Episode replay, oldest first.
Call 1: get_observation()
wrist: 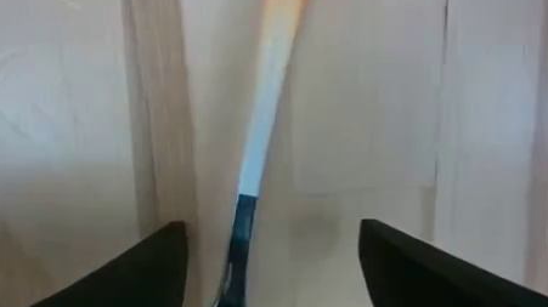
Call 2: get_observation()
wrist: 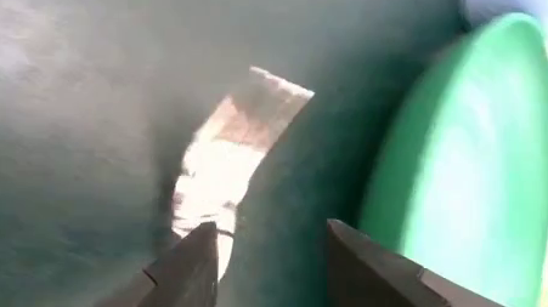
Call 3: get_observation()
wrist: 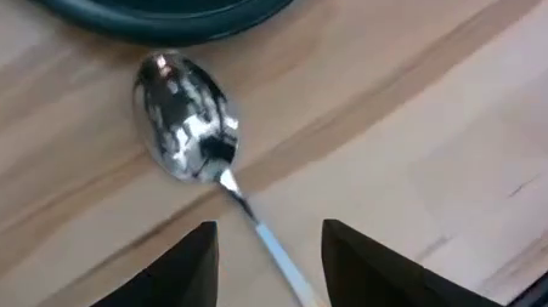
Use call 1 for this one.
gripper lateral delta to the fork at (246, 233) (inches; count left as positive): 0.3
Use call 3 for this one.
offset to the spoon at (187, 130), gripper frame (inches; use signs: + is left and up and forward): (1.1, 0.7, 1.9)
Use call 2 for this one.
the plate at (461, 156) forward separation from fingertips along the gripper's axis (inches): 5.2
